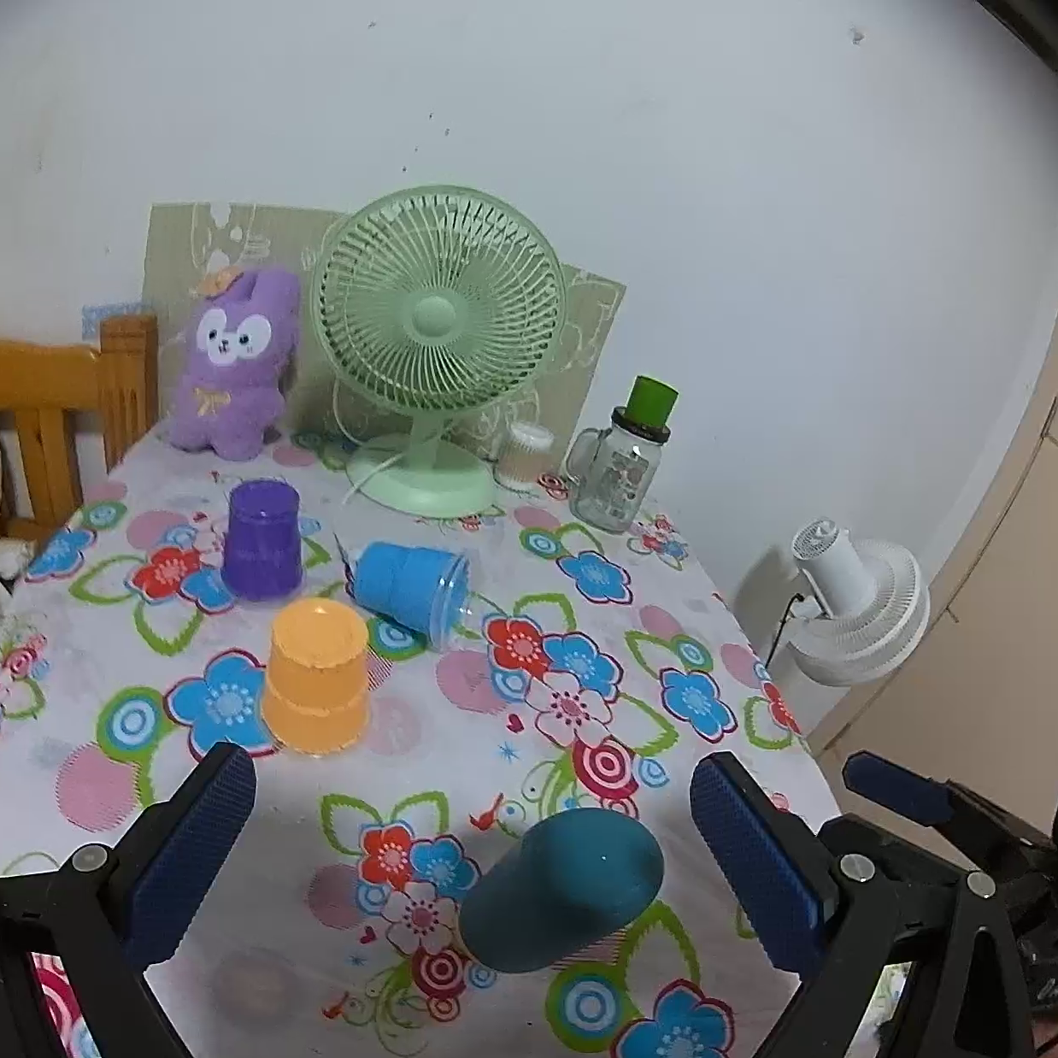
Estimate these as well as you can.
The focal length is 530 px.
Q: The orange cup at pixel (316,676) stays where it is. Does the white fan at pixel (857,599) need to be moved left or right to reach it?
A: left
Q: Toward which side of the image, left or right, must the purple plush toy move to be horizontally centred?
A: right
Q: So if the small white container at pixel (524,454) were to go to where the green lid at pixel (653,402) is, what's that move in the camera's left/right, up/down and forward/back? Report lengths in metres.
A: right: 0.139 metres; up: 0.045 metres; back: 0.086 metres
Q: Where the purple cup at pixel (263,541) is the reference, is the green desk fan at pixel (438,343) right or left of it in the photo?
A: right
